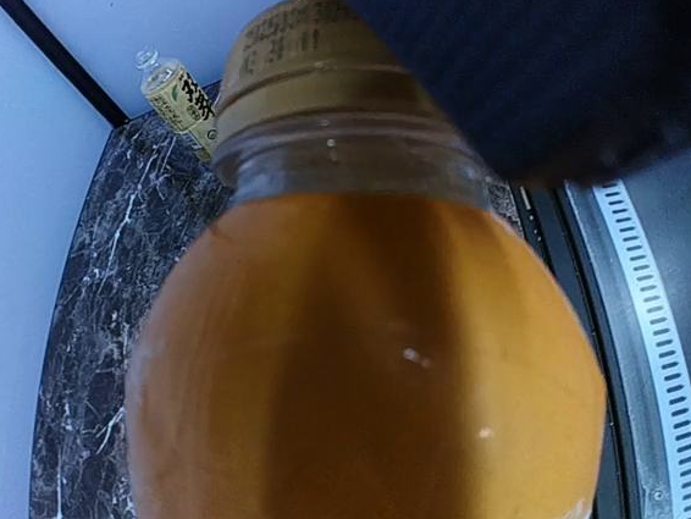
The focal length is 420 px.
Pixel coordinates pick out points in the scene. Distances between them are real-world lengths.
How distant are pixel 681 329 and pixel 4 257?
89.9 centimetres

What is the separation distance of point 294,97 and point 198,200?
549 millimetres

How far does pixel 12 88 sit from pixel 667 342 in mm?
1028

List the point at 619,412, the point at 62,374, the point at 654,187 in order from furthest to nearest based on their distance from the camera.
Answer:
1. the point at 62,374
2. the point at 654,187
3. the point at 619,412

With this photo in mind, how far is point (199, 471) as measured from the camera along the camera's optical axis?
5.1 centimetres

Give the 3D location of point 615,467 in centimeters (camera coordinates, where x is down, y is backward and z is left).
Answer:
(17.2, -26.9, -22.6)

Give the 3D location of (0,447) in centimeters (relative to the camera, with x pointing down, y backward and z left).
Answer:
(28.1, -43.8, 52.3)

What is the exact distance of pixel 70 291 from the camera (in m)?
0.589

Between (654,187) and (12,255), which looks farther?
(12,255)

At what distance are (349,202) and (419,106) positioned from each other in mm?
20

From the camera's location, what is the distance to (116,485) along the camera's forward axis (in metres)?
0.404

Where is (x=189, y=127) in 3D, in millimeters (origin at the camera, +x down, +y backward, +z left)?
(-175, -512, 206)

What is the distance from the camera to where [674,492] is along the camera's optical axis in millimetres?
236

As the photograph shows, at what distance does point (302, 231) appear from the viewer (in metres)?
0.060

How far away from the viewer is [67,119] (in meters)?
0.706

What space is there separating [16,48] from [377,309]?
0.926 m

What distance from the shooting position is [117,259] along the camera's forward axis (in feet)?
1.899

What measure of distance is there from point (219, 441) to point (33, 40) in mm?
957

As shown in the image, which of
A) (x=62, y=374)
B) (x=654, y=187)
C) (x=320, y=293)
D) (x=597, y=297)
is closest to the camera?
(x=320, y=293)

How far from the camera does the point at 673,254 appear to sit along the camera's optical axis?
32.6cm

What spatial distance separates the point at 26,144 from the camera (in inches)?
23.44

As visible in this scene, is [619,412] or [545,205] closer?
[619,412]

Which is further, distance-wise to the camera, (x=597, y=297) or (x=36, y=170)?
(x=36, y=170)
